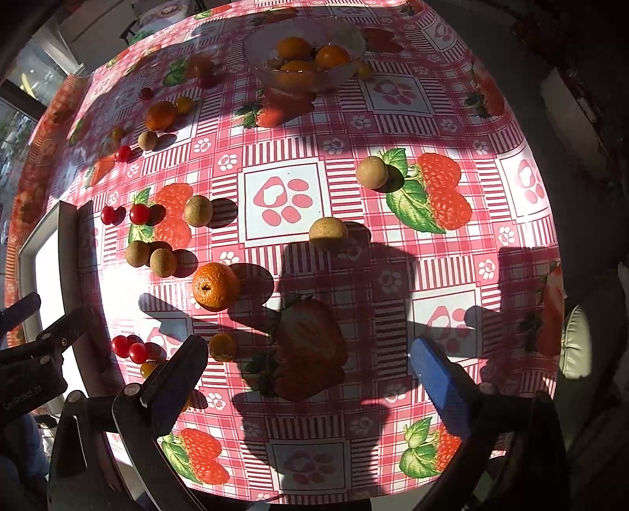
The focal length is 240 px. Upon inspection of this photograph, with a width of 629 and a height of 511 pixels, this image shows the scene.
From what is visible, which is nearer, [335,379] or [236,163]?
[335,379]

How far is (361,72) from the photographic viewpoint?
0.612ft

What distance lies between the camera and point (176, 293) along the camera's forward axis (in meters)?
0.19

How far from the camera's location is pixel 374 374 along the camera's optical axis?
17.5cm

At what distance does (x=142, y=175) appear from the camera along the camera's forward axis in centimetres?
20.6

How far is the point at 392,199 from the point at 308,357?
0.14 m

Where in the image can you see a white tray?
(43,275)

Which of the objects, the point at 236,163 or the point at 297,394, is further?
the point at 236,163

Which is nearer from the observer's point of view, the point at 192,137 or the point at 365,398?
the point at 365,398

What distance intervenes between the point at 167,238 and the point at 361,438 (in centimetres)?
25.1

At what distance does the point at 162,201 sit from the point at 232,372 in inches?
6.84

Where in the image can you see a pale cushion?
(576,342)

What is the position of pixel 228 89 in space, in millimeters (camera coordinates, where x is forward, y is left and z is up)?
(209, 90, 203)

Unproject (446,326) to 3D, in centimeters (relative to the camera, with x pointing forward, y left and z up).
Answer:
(17.4, -11.5, -4.8)

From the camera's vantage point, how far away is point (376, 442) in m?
0.17

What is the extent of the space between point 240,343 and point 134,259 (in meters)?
0.12

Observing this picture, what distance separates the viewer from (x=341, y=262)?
184 millimetres

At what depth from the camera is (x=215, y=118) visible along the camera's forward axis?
0.675 feet

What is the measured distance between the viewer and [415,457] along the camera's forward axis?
0.16 m

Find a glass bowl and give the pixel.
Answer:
(303, 53)
